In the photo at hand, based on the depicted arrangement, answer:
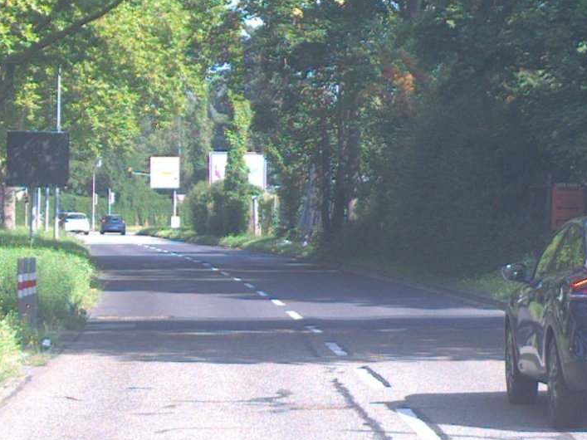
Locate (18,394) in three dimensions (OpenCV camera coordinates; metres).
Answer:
(-2.23, 1.41, 23.06)

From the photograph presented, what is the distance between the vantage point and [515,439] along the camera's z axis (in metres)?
19.6

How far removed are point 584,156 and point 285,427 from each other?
3116 centimetres

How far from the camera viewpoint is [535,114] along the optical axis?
181ft

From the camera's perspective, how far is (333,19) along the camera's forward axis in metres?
73.7

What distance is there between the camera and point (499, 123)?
188 feet

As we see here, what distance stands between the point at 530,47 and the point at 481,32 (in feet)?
3.22

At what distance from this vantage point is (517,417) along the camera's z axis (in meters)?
21.8

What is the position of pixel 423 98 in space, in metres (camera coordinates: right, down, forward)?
(3.05, -2.85, 67.04)

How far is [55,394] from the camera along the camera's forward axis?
80.9 ft

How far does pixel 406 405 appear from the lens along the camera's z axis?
901 inches

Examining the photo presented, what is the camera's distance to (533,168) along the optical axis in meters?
55.5

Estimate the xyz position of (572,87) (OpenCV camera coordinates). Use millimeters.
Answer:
(5360, -2533, 54677)

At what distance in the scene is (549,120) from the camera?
5465 cm

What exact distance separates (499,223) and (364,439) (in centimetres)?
3688
